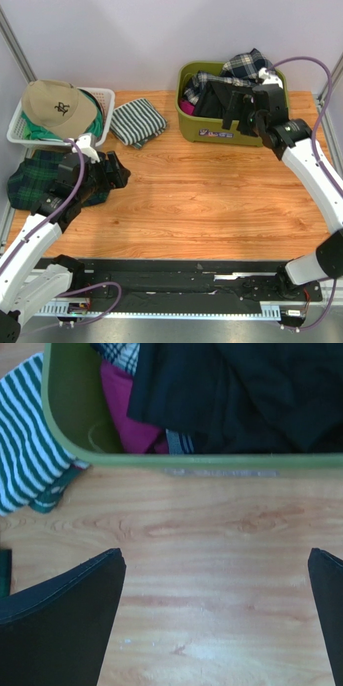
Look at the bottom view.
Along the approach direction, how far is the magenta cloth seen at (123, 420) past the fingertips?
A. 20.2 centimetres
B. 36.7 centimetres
A.
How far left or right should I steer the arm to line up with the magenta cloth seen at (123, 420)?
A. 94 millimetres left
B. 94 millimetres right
A.
